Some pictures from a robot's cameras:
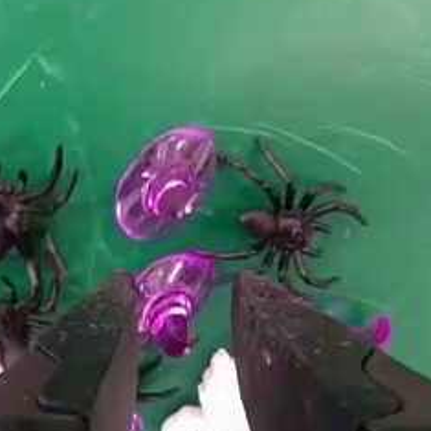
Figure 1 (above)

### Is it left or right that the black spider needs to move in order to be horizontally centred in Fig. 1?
Left.

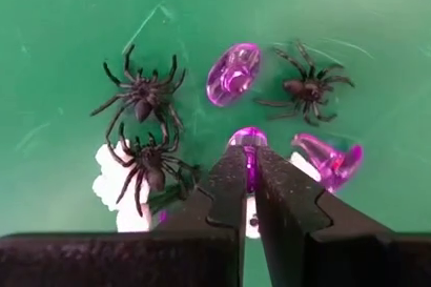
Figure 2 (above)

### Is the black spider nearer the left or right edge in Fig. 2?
Right.

